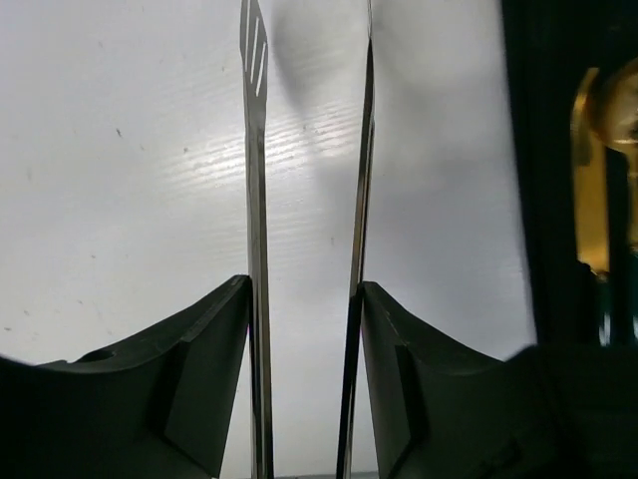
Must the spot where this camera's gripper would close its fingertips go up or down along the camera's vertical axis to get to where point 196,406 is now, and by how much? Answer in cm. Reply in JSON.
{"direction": "down", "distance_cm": 2.2}

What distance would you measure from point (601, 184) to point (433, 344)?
0.194 m

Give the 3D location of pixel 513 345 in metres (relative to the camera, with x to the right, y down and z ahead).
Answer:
(0.127, 0.067, 0.254)

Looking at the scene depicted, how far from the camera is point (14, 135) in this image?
0.876 feet

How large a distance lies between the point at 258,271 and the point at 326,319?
0.186 ft

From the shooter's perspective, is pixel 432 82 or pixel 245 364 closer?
pixel 432 82

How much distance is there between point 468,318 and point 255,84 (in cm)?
19.9

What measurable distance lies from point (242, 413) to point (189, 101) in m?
0.229

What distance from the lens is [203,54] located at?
235 millimetres

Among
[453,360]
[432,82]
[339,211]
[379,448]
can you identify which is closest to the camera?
[453,360]

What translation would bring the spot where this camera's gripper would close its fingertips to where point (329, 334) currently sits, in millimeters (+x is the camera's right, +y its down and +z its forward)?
(13, 47, 122)

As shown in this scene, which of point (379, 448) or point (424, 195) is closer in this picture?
point (379, 448)

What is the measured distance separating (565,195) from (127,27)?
27.8cm

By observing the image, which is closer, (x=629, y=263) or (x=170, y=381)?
(x=170, y=381)

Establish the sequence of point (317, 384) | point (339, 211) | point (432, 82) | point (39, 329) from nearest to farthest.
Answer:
1. point (432, 82)
2. point (339, 211)
3. point (317, 384)
4. point (39, 329)

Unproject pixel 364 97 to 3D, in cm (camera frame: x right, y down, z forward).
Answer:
(2.6, -8.5, 22.8)

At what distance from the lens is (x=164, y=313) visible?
0.939 feet

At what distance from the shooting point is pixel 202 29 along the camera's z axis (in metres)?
0.231

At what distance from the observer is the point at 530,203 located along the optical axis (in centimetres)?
22.5

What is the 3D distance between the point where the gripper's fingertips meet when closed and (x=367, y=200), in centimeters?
10.9

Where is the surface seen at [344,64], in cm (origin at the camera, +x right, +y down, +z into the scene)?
(1.5, -10.3, 22.4)

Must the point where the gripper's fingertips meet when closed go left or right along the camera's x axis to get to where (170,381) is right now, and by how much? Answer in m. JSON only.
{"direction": "left", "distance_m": 0.023}

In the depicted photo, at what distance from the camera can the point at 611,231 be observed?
0.220 metres

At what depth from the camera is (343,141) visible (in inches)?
9.28

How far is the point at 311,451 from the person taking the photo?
0.302 meters

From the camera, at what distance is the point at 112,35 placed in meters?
0.240

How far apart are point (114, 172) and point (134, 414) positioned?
240mm
